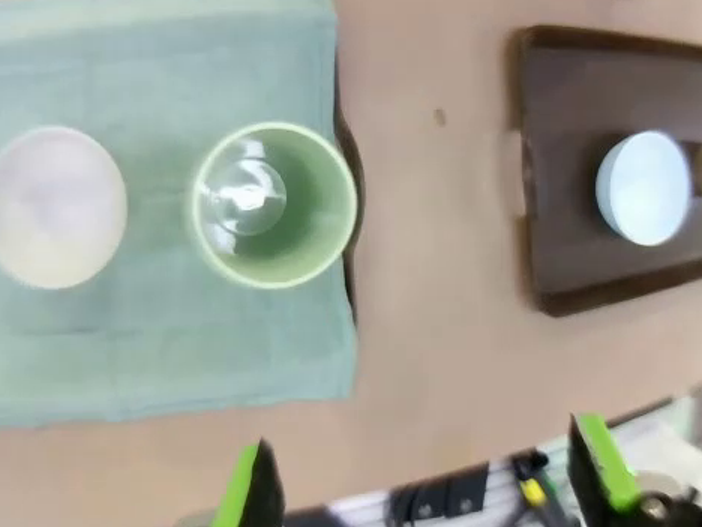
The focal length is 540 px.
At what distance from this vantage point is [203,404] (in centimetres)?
44.8

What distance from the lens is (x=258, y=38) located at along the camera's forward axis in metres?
0.41

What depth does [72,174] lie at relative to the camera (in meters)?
0.36

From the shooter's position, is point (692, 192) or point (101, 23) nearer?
point (101, 23)

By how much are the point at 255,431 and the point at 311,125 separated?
0.913 feet

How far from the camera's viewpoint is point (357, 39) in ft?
1.51

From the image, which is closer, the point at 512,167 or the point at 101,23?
the point at 101,23

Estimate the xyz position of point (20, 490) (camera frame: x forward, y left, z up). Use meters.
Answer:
(0.403, 0.303, -0.207)

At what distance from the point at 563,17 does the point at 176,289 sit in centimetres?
46.7

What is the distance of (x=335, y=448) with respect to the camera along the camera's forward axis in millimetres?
521

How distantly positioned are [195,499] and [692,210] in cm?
65.1

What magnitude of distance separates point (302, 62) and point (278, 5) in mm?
54

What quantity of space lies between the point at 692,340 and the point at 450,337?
39.1 centimetres

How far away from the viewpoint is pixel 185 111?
0.40m

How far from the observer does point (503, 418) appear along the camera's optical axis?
579mm

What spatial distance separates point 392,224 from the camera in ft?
1.63

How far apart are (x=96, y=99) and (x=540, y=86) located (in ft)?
1.36

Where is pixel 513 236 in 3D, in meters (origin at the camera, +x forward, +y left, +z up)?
(0.542, -0.167, 0.027)

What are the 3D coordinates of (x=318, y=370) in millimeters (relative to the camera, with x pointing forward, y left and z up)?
(474, 29, -94)

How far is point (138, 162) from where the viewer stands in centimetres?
39.2

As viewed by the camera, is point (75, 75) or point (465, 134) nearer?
point (75, 75)
